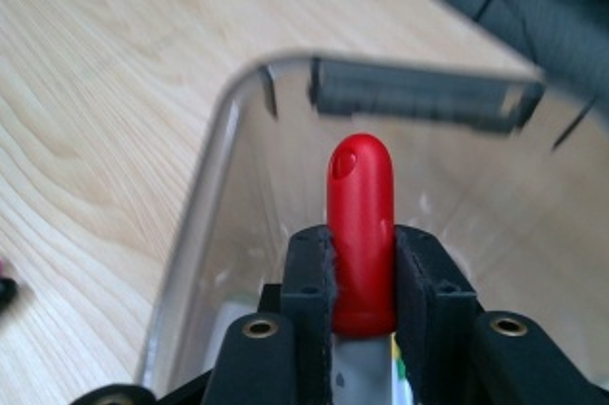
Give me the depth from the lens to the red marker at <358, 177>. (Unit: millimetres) 119 mm
